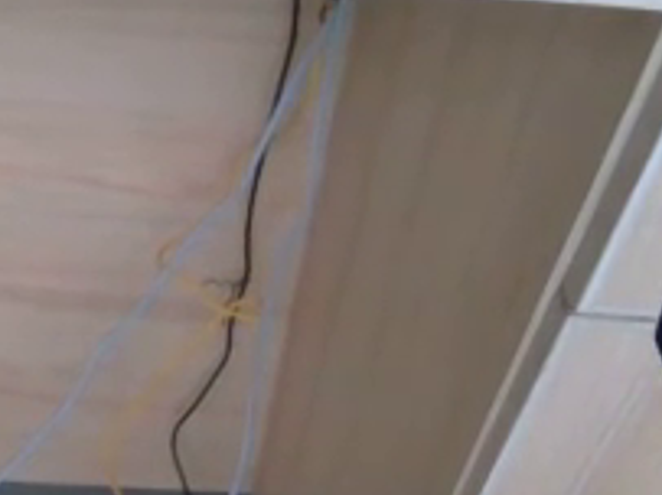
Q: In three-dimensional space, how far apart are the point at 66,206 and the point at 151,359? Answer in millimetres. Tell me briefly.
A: 215 mm
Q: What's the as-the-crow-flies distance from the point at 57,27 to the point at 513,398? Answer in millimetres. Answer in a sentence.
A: I get 554 mm.
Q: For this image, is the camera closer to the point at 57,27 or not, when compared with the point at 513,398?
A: no
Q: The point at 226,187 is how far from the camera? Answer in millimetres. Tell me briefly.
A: Approximately 1013 mm.
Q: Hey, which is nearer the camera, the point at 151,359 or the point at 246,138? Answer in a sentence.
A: The closer one is the point at 246,138.
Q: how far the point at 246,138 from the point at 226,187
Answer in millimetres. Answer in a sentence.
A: My estimate is 57 mm.
